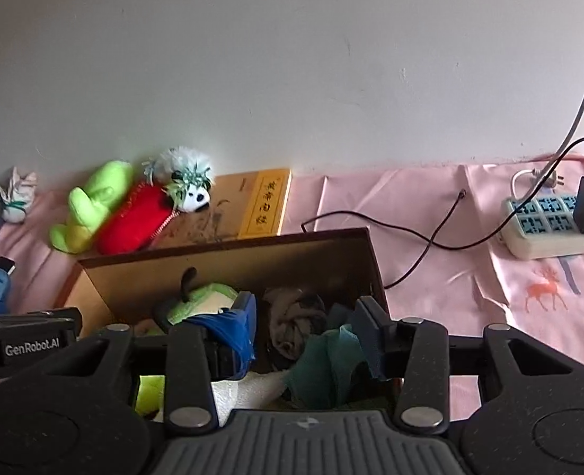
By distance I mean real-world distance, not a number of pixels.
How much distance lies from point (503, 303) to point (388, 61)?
0.355 meters

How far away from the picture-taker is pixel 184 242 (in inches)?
21.32

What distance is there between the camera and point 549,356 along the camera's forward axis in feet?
0.225

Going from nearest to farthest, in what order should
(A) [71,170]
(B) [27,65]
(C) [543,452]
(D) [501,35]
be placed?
(C) [543,452] < (D) [501,35] < (B) [27,65] < (A) [71,170]

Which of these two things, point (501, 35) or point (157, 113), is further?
point (157, 113)

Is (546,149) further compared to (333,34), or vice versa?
(546,149)

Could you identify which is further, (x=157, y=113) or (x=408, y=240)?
(x=157, y=113)

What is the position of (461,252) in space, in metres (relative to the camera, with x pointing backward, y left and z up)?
(-0.453, -0.207, -0.021)

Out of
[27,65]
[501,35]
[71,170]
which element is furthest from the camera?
[71,170]

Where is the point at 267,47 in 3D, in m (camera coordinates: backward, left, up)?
(-0.508, 0.036, 0.264)

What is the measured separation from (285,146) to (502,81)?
1.160 ft

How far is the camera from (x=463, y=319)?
15.08 inches

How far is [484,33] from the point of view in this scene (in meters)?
0.453

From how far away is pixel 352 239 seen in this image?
0.367 m

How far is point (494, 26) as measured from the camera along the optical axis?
44.3 centimetres

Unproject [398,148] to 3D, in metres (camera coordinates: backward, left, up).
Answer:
(-0.590, -0.166, 0.137)

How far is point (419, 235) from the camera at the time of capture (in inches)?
19.03

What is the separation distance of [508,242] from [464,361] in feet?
1.359

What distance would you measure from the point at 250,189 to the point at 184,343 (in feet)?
1.761

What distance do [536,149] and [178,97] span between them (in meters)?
0.590

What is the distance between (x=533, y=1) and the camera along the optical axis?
1.328 feet

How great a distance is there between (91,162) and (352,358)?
61.1cm

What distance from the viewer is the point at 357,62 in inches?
20.05
